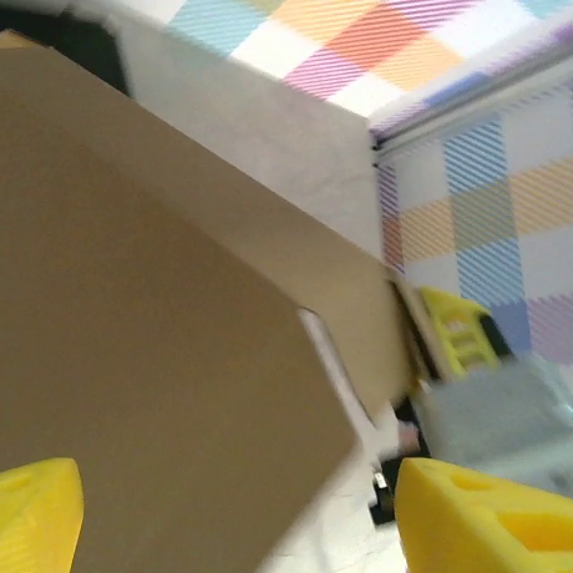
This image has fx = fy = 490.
Tell me whether the paper box located at column 89, row 293 sits left of the fingers.
(A) Yes
(B) No
Answer: A
From the tips of the fingers, how far forward along the approach axis is the paper box located at column 89, row 293?
(A) 2cm
(B) 5cm
(C) 9cm
(D) 3cm
Answer: C
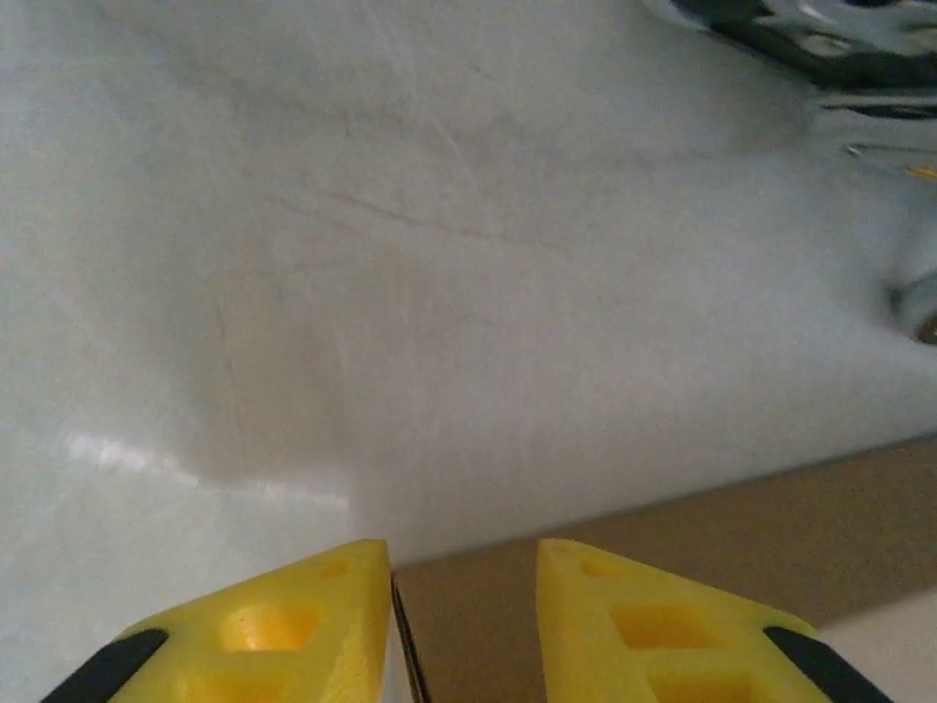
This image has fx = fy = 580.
Tell me whether the cardboard located at column 827, row 542 sits left of the fingers.
(A) Yes
(B) No
Answer: B
From the tips of the fingers, how far forward along the approach axis is the cardboard located at column 827, row 542?
(A) 5cm
(B) 1cm
(C) 2cm
(D) 3cm
Answer: D
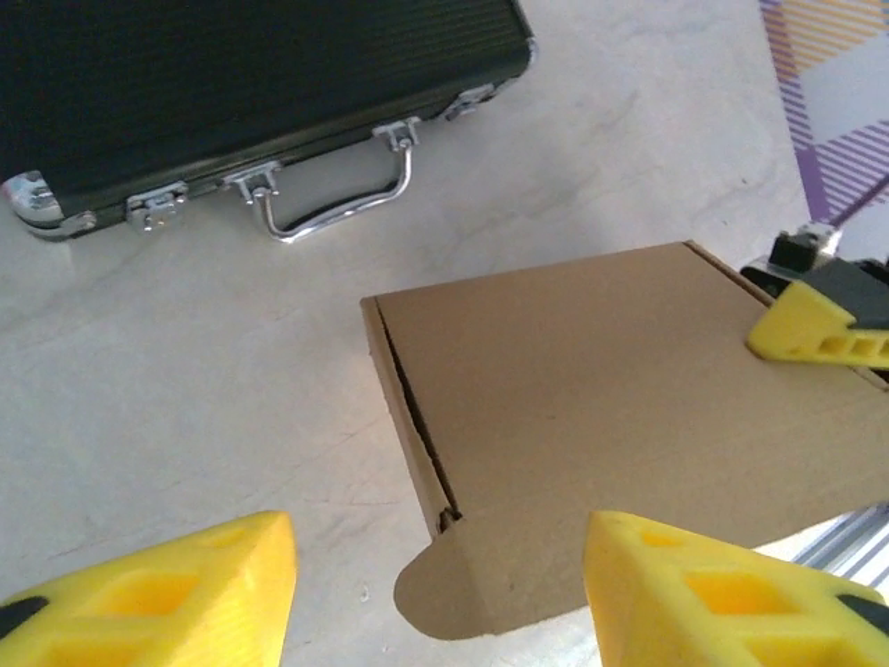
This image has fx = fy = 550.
Tell me whether the box located at column 557, row 392 sits left of the fingers.
(A) Yes
(B) No
Answer: B
From the tips of the fingers, how far forward along the approach axis is the box located at column 557, row 392?
(A) 8cm
(B) 13cm
Answer: B
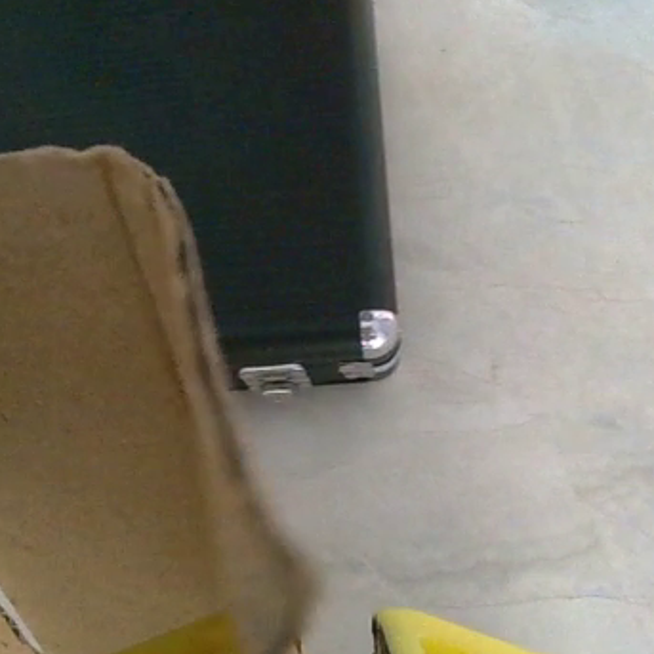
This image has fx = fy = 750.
Tell me whether the black case located at column 225, row 65 sits left of the fingers.
(A) Yes
(B) No
Answer: A
From the tips of the fingers, how far forward along the approach axis is the black case located at column 225, row 65?
(A) 60cm
(B) 87cm
(C) 29cm
(D) 42cm
Answer: C
